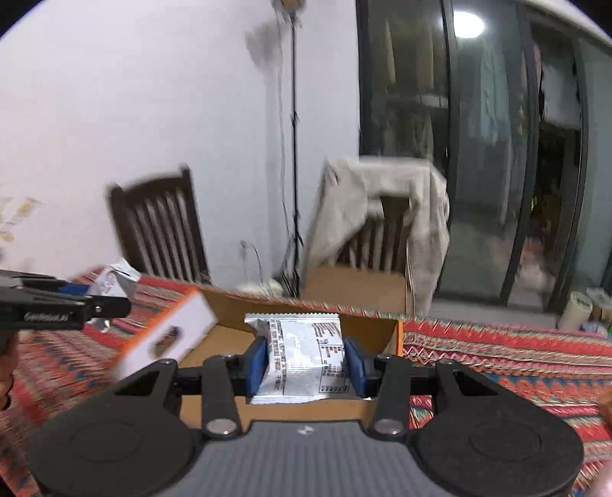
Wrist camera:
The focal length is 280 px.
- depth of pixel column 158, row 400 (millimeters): 63
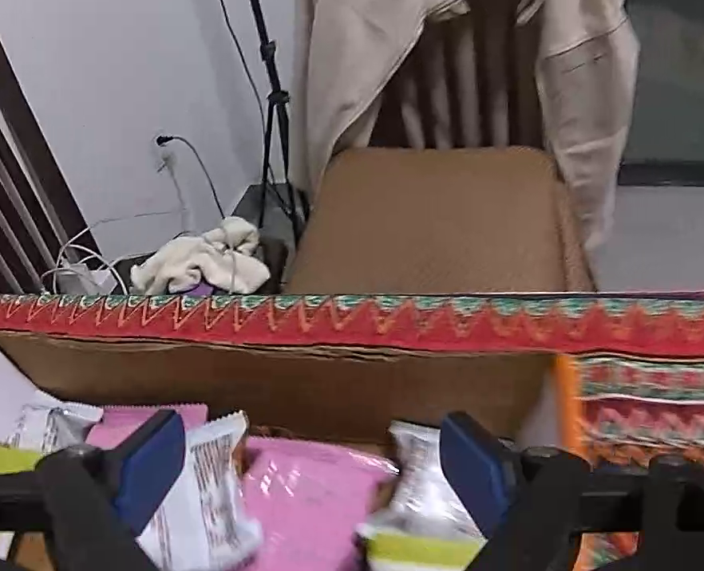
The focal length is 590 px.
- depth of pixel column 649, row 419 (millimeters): 270
